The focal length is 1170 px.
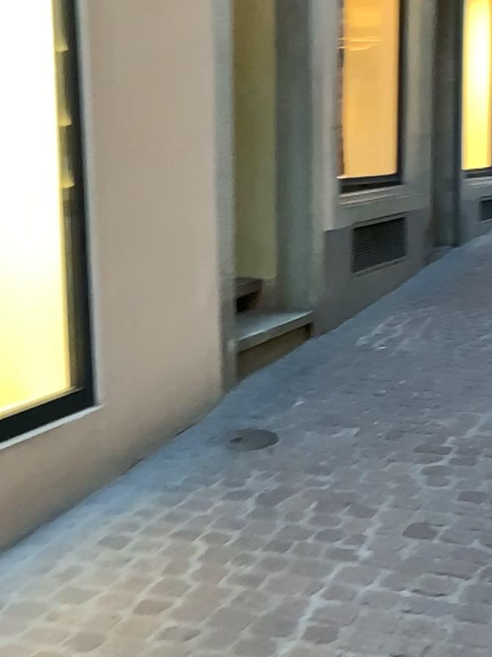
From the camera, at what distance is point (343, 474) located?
12.7 ft

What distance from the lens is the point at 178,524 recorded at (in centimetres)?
348

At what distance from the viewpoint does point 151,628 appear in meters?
2.79

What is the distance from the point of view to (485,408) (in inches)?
178

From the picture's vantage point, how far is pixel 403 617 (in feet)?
9.14

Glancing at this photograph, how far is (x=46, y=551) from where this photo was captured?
129 inches

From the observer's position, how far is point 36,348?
379 centimetres

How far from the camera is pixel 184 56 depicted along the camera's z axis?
4.34 m

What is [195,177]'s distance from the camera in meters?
4.54
